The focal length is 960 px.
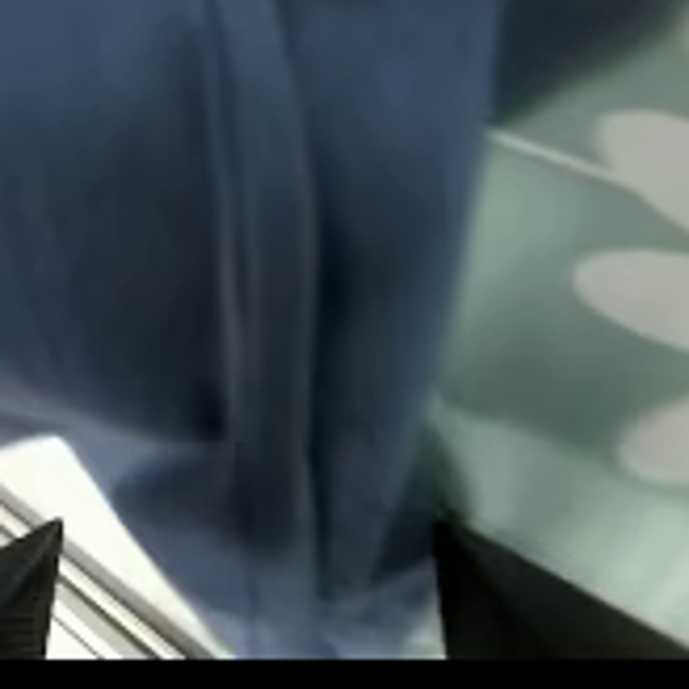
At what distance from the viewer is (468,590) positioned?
0.581 ft

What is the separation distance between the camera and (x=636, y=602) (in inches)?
7.36

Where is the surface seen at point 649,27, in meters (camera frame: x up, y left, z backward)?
(0.041, -0.039, -0.132)

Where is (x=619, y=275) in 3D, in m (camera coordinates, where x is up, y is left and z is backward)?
(0.011, -0.042, -0.155)

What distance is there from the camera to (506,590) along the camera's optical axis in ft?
0.529

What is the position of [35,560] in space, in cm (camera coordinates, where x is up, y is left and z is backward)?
(-3.9, 5.5, -16.6)

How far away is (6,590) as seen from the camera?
152 millimetres

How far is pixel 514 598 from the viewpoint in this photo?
0.158 m

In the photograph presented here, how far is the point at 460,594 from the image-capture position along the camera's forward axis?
182 mm

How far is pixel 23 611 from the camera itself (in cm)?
16.1

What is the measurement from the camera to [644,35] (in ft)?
0.435

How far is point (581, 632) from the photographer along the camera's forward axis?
144 mm
